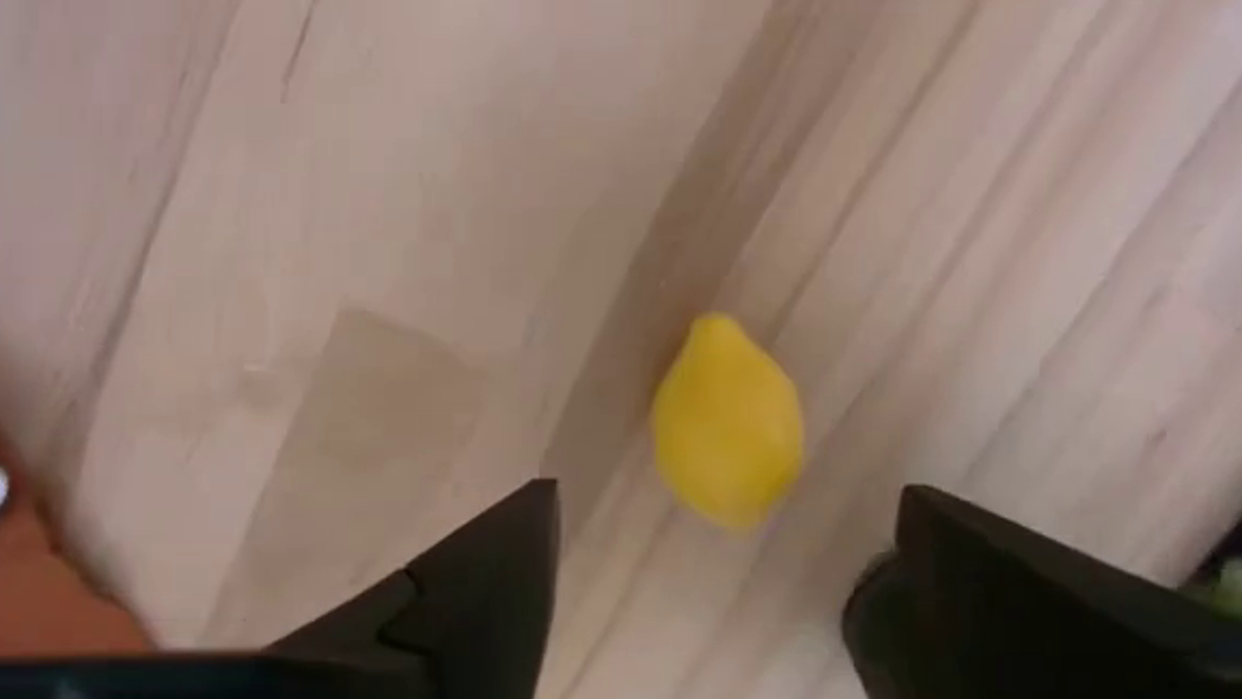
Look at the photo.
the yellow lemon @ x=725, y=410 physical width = 46 millimeters
